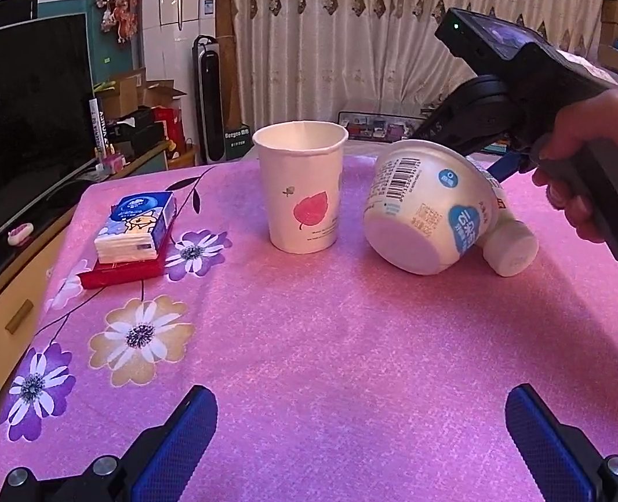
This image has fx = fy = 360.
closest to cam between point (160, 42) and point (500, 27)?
point (500, 27)

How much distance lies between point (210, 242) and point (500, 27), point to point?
27.3 cm

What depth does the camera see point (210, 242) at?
28.6 cm

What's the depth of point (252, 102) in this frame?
267.6 cm

